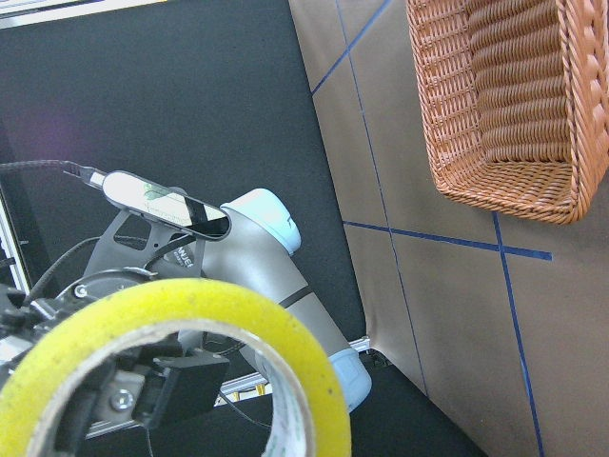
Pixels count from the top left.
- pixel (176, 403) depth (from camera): 0.22 metres
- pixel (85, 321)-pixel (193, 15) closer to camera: Pixel (85, 321)
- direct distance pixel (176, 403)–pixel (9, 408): 0.08 metres
